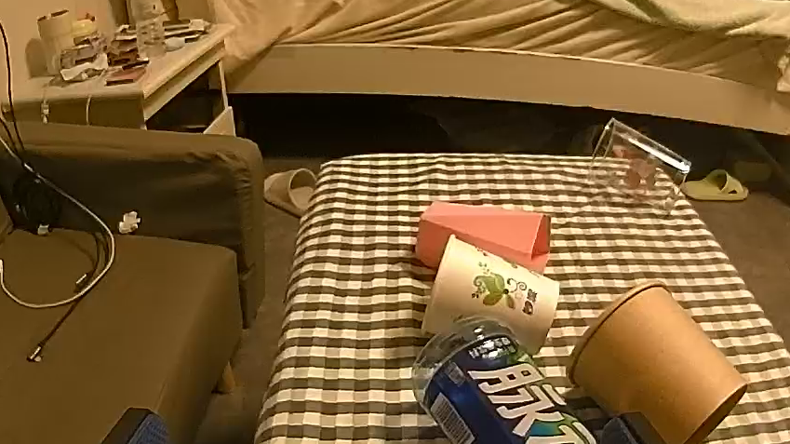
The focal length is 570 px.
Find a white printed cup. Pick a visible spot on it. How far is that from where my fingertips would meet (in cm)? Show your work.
Where the fingertips would meet: at (382, 407), depth: about 13.1 cm
White printed cup: at (488, 292), depth: about 36.2 cm
Ahead = object depth - fingertip depth = 36.2 - 13.1 = 23.1 cm
Right of the fingertips: about 6.8 cm
Down from the fingertips: about -1.3 cm
Distance = sqrt(ahead^2 + right^2 + down^2) = sqrt(23.1^2 + 6.8^2 + (-1.3)^2) = 24.1 cm
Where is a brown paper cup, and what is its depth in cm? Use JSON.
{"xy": [661, 381], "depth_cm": 28.3}
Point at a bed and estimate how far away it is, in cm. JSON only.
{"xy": [498, 13], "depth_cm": 135.2}
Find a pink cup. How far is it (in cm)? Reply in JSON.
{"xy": [484, 232], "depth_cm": 42.1}
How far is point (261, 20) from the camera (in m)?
1.43
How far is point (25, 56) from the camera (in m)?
1.07
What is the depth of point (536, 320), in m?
0.36
